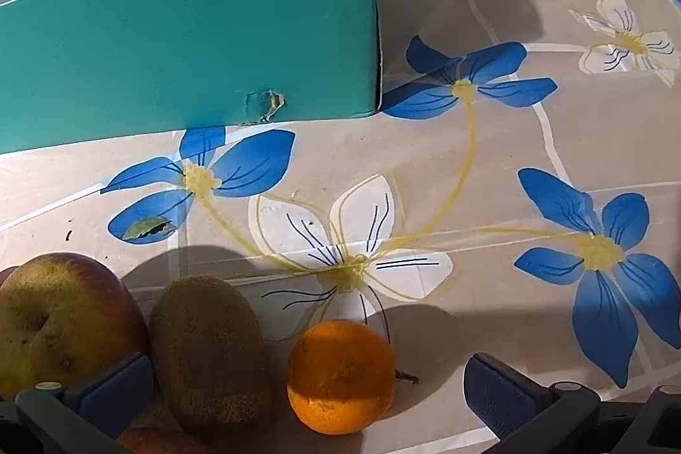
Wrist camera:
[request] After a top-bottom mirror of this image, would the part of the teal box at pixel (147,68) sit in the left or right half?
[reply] left
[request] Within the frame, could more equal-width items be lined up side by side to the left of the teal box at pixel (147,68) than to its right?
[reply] no
